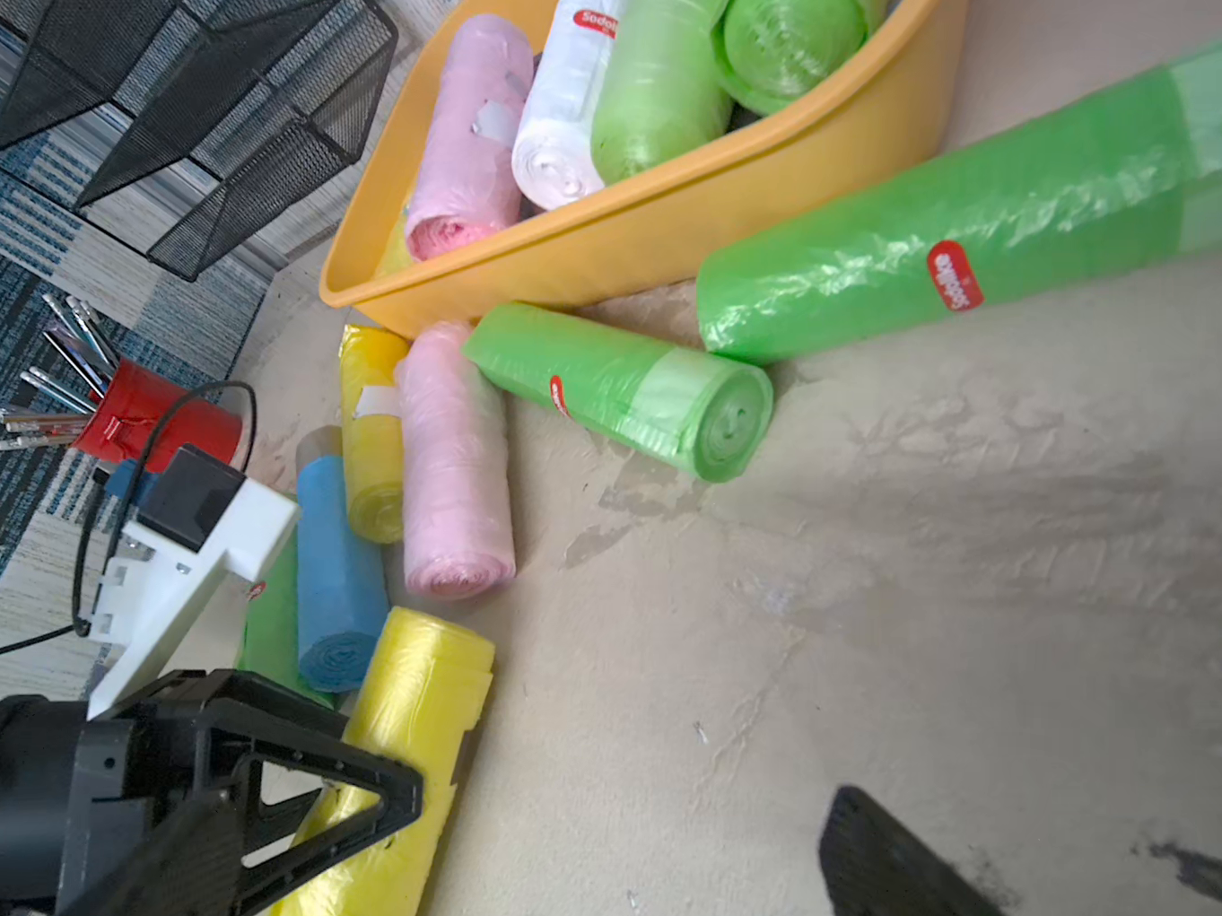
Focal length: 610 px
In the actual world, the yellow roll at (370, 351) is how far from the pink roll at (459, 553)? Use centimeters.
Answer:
~17.7 cm
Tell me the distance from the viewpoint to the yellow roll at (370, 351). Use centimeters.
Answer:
38.5 cm or so.
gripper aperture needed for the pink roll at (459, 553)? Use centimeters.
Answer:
Something like 5.0 cm.
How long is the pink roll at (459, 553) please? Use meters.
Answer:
Approximately 0.138 m.
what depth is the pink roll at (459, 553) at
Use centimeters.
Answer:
Maybe 26.2 cm.
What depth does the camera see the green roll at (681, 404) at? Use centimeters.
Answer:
The camera is 21.1 cm from the green roll at (681, 404).
